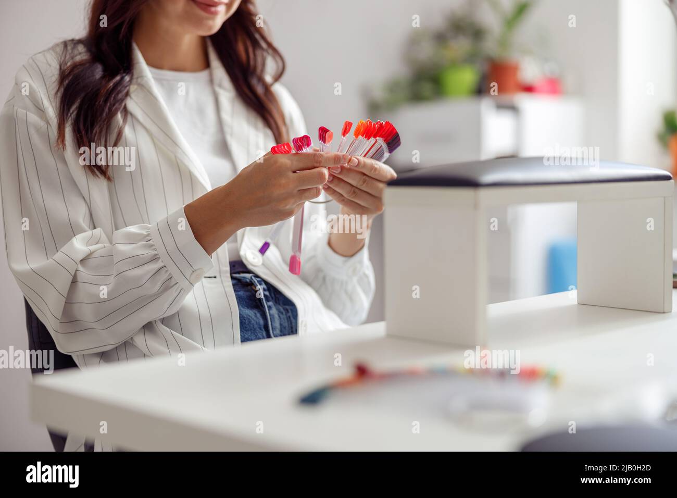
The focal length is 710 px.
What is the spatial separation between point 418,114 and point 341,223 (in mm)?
1691

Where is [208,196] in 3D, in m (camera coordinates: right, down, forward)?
(-0.17, -0.07, 0.94)

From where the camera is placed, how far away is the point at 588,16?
3.03m

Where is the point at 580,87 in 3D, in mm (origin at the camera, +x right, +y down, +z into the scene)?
(1060, -705, 3098)

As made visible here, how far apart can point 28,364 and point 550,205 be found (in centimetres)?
208

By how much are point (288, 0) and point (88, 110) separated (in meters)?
1.34

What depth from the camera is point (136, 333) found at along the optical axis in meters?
1.03

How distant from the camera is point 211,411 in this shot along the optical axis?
1.49 ft

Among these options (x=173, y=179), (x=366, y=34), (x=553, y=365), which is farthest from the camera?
(x=366, y=34)

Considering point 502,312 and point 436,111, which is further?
point 436,111

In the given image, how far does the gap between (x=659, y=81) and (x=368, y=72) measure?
134 centimetres

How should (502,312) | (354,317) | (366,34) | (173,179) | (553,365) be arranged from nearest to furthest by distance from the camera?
(553,365) < (502,312) < (173,179) < (354,317) < (366,34)

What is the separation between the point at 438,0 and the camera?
298 centimetres

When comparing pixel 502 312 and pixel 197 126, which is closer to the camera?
pixel 502 312

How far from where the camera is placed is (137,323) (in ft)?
3.25

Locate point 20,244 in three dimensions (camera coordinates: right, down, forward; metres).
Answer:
(-0.45, -0.01, 1.01)

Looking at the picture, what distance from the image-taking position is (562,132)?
2.98 m

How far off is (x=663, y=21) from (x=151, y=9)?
2.61m

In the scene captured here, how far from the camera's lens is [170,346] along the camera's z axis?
1025 millimetres

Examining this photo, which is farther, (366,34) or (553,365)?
(366,34)

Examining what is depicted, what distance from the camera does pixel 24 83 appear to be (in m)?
1.08

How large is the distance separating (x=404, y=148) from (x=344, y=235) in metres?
1.61

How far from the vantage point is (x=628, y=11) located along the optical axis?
116 inches
